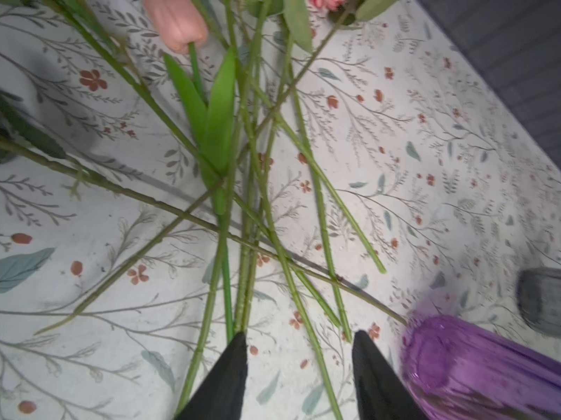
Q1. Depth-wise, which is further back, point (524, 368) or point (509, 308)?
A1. Point (509, 308)

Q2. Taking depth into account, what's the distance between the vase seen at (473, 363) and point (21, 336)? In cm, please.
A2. Approximately 32.7 centimetres

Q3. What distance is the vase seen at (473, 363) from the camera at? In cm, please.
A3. Approximately 19.6 centimetres

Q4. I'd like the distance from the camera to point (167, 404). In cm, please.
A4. Approximately 16.7 centimetres

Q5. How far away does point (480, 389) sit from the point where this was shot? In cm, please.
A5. Approximately 18.6 centimetres

